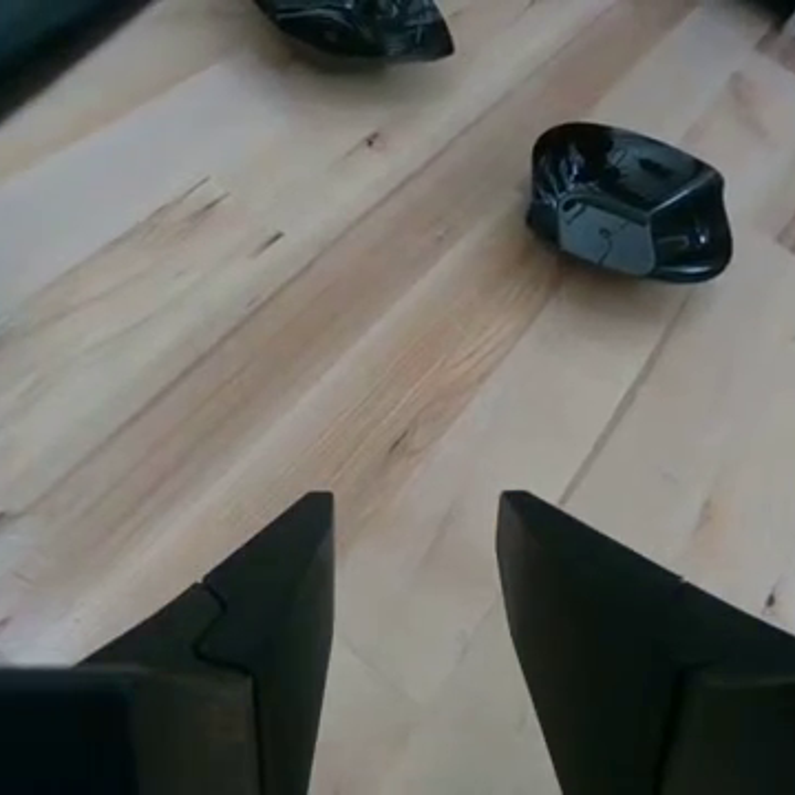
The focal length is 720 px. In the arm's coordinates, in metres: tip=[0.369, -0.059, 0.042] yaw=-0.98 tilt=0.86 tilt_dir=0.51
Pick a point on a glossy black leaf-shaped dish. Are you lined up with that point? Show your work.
Glossy black leaf-shaped dish: at (628, 213)
Spot straight below the gripper: (355, 654)
Offset right in the image ≈ 0.112 m
Offset up in the image ≈ 0.174 m
Image right, in the arm's axes = (cos(yaw), sin(yaw)) = (cos(-0.98), sin(-0.98)) = (0.557, -0.830)
Image up, in the arm's axes = (-sin(yaw), cos(yaw)) = (0.830, 0.557)
Move = offset right × image right + offset up × image up = 0.112 × (0.557, -0.830) + 0.174 × (0.830, 0.557) = (0.207, 0.004) m
Goal = tip + move = (0.369, -0.059) + (0.207, 0.004) = (0.576, -0.055) m
Distance to move = √(0.207² + 0.004²) = 0.207 m
Lined up (within 0.02 m)? 0.207 ≥ 0.02, so no
